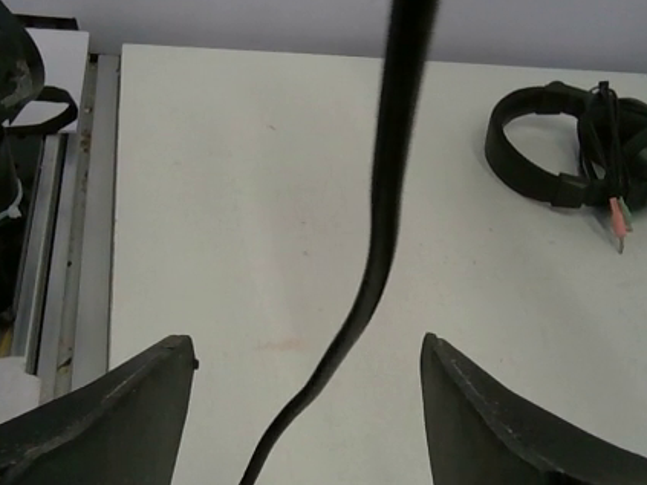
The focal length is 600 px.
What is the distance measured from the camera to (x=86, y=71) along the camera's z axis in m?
0.598

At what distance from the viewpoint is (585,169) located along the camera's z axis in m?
0.565

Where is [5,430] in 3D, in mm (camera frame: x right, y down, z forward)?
(-47, 28, 86)

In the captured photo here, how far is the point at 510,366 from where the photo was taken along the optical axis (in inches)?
15.28

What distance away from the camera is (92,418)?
9.0 cm

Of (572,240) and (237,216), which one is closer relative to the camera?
(237,216)

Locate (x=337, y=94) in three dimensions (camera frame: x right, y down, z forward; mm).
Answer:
(14, -152, 629)

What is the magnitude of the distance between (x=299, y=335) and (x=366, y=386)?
0.178 ft

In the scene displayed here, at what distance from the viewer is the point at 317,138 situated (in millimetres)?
560

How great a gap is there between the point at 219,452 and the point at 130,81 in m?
0.400

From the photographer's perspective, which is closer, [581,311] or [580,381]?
[580,381]

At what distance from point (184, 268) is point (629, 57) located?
70.4 centimetres

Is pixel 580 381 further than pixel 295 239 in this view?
No

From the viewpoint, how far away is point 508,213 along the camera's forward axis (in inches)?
20.41

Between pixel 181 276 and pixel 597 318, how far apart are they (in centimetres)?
30.1

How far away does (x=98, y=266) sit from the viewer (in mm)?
409

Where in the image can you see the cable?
(375, 247)

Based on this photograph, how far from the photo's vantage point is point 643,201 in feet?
1.691
